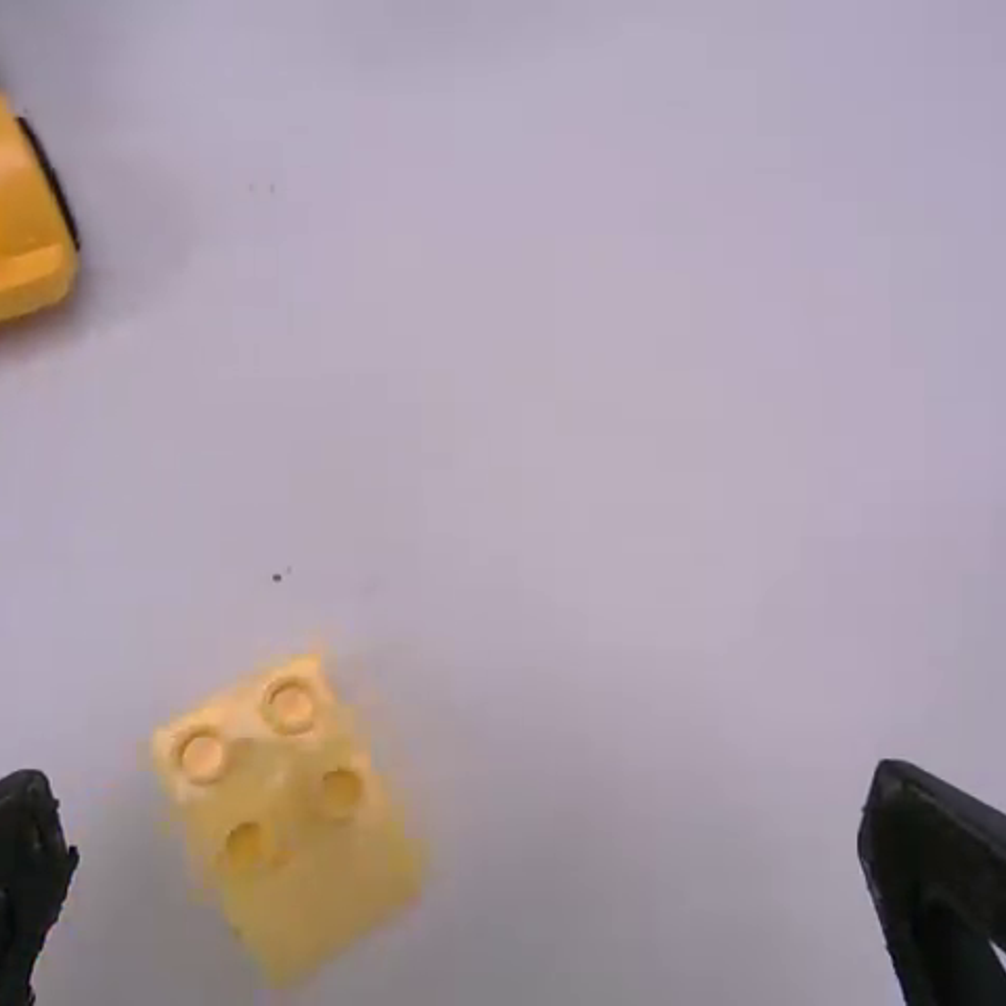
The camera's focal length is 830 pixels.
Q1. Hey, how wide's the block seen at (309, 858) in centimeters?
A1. 3.2

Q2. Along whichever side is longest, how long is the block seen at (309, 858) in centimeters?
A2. 4.5

